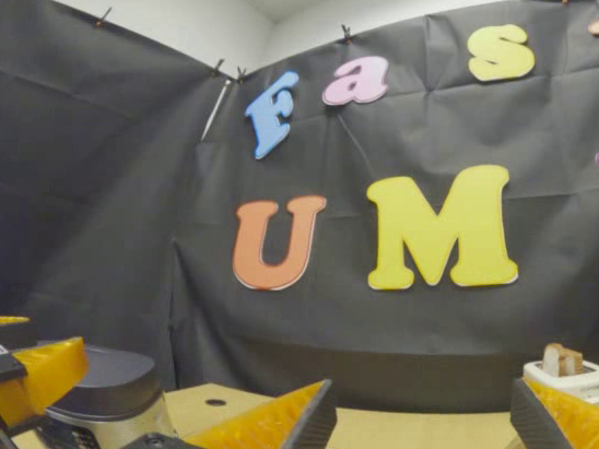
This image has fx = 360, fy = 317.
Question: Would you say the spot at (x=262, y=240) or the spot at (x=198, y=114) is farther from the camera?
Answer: spot at (x=198, y=114)

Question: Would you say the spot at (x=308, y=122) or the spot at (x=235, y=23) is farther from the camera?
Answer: spot at (x=235, y=23)

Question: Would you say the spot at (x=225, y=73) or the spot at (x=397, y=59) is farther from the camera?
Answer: spot at (x=225, y=73)

